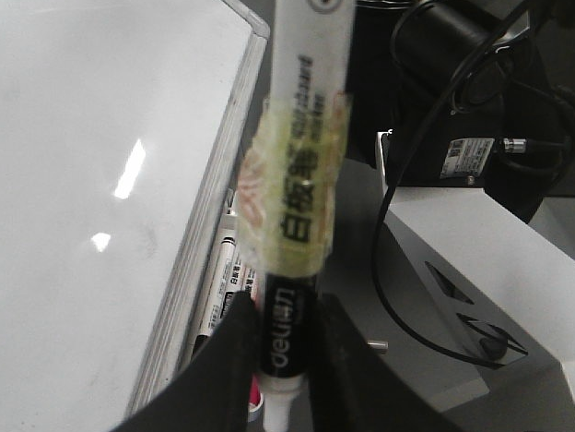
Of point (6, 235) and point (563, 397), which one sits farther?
point (563, 397)

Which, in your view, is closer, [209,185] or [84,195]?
[84,195]

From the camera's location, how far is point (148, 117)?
303 millimetres

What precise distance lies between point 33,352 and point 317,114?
17.2cm

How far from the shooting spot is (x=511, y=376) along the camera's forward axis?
467mm

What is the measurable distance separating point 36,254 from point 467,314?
0.390m

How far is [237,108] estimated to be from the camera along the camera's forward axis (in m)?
0.369

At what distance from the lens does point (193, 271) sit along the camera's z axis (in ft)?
0.868

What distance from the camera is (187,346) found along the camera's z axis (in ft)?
0.782

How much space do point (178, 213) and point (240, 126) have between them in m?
0.104

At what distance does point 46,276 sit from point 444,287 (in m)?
0.370

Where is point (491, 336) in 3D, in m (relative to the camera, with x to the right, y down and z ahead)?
(0.201, 0.118, 0.458)

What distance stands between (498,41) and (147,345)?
0.312 m

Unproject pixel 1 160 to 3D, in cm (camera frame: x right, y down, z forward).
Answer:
(-13.9, -2.7, 22.1)

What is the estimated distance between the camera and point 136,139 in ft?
0.943

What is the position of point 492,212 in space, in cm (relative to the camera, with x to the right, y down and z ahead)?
(19.9, -0.3, 44.5)

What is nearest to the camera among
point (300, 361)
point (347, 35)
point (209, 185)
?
point (347, 35)

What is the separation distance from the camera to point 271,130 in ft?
0.270

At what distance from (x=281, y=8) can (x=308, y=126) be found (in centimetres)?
2.0

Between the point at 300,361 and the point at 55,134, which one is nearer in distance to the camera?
the point at 300,361

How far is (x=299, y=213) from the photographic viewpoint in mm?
87

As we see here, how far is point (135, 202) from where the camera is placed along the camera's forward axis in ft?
0.869

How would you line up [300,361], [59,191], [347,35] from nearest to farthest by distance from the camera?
[347,35] → [300,361] → [59,191]
